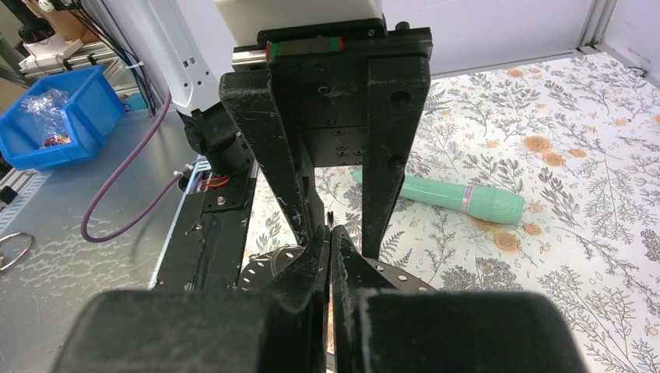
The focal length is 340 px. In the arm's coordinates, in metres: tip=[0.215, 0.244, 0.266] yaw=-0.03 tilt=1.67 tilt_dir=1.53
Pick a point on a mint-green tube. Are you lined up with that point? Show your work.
Mint-green tube: at (489, 203)
Where the gripper would land if lowered straight down: below the picture
Offset right in the picture ~ 0.160 m
Offset up in the picture ~ 0.194 m
Picture right, in the arm's axes = (cos(yaw), sin(yaw)) = (cos(-0.03), sin(-0.03)) = (1.000, -0.030)
Picture up, in the arm's axes = (-sin(yaw), cos(yaw)) = (0.030, 1.000)
Move = offset right * picture right + offset up * picture up = 0.160 * (1.000, -0.030) + 0.194 * (0.030, 1.000) = (0.166, 0.189) m
New position = tip + move = (0.215, 0.244) + (0.166, 0.189) = (0.381, 0.433) m
Distance to move = sqrt(0.166**2 + 0.189**2) = 0.252 m
Lined up (within 0.02 m)? 0.252 >= 0.02, so no
